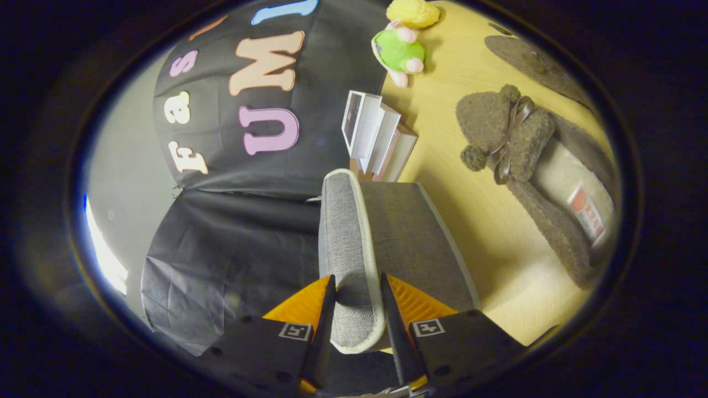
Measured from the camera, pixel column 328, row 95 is 0.66 m away.
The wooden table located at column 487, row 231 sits 0.19 m from the camera.
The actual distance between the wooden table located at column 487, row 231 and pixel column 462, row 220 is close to 0.05 m.
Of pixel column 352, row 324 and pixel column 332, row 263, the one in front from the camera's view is pixel column 352, row 324.
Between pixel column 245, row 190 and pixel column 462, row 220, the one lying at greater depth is pixel column 245, row 190.
